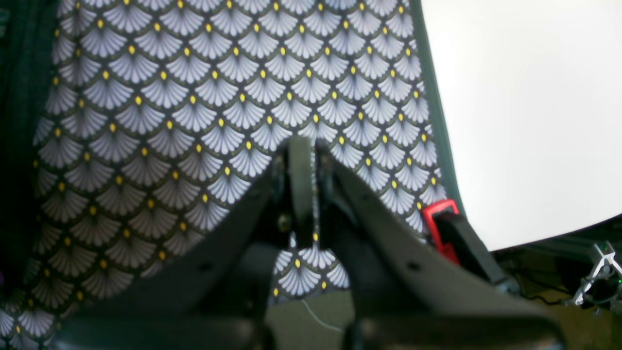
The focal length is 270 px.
What is the depth separation between pixel <66, 64> and pixel <501, 148>, the farther of the two? Use inches. Roughly is fine.
Answer: In this image, pixel <501, 148> is behind pixel <66, 64> by roughly 2 inches.
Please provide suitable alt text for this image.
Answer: A dark gripper above scallop-patterned fabric beside a white surface.
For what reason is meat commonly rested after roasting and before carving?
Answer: Resting helps the meat retain its juices when it is carved.
Find the depth of the red clip near <430, 218>. Use inches. Roughly is fine.
Answer: Along the camera's viewing axis, the red clip near <430, 218> is 9 inches out.
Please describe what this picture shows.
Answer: A dark gripper reaches over a fabric with a repeating fan-shaped pattern and yellow dots, with a red and black object at the fabric's edge and a plain white surface to the right.
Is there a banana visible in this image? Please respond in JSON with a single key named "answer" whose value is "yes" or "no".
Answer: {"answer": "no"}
